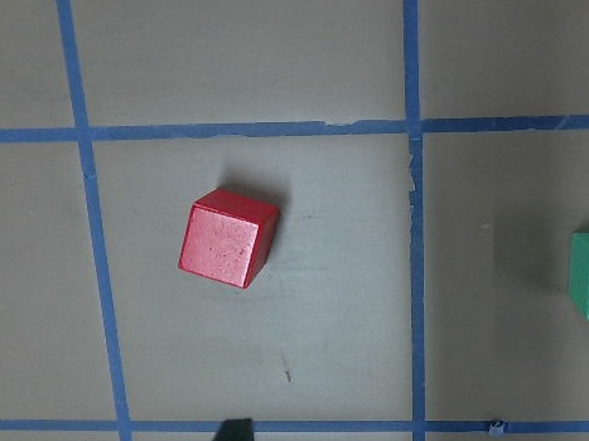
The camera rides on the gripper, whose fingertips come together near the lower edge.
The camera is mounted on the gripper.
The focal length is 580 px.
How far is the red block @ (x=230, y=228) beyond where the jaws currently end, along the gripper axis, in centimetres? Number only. 22.7
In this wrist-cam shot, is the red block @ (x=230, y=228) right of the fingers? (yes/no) No.
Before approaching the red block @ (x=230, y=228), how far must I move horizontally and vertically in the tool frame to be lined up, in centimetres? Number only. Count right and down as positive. [-11.5, -2.5]
